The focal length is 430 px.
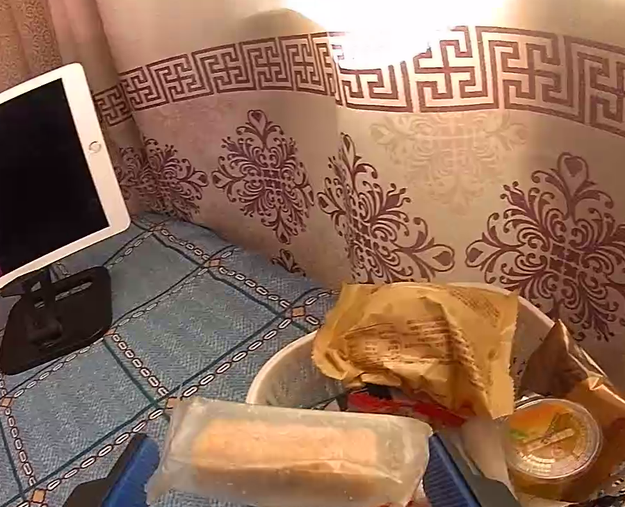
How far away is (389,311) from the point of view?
183 millimetres

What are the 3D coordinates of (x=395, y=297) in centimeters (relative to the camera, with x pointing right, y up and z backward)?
(3.7, -1.9, -18.6)

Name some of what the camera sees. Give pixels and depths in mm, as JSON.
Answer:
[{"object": "black stand", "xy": [58, 327], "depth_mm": 355}]

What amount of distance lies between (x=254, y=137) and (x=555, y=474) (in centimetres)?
37.3

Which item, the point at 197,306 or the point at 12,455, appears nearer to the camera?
the point at 12,455

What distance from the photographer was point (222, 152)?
43.1cm

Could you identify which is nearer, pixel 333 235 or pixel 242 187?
pixel 333 235

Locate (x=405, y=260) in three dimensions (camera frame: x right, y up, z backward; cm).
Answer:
(6.3, -0.3, -28.5)

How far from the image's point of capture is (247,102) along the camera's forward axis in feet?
1.277

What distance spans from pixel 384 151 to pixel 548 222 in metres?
0.114

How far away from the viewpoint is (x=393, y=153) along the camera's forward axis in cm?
24.5

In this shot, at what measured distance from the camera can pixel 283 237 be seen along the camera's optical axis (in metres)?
0.461

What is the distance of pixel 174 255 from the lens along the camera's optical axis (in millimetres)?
458

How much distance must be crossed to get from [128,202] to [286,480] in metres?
0.563

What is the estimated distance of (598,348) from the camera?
250 millimetres

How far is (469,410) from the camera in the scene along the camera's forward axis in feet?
0.547

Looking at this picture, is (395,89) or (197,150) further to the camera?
(197,150)

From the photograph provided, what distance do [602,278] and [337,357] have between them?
182mm
